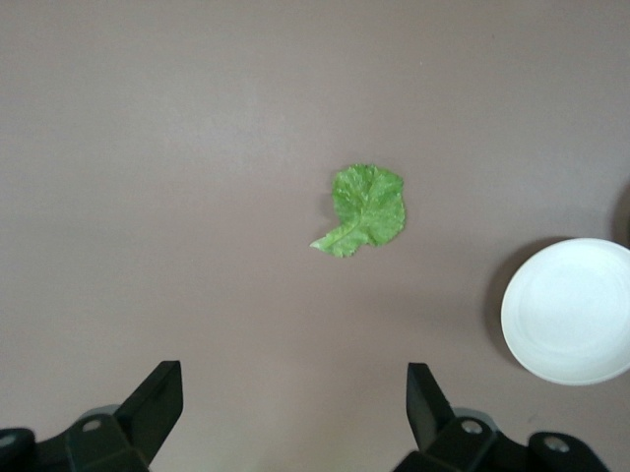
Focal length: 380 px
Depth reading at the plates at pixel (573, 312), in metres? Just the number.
0.582
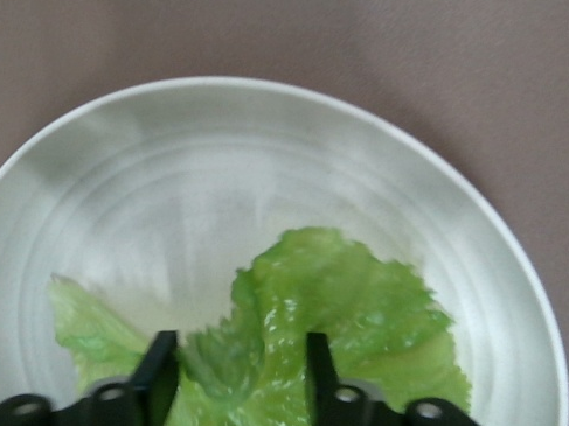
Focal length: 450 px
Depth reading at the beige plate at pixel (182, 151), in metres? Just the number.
0.159
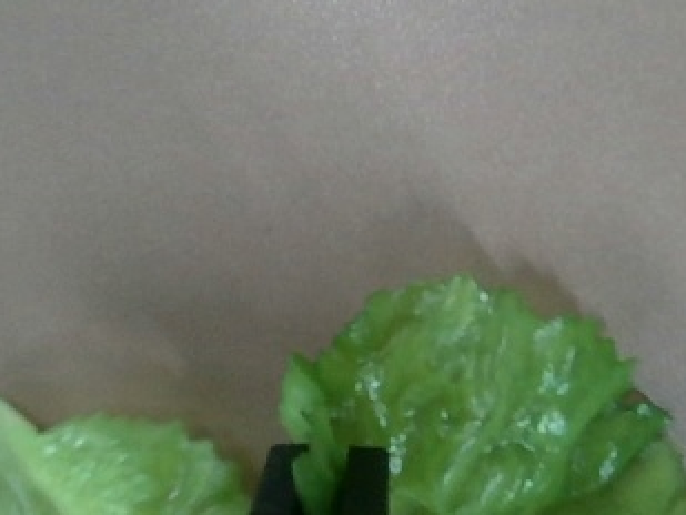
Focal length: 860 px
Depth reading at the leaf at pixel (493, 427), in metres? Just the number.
0.166
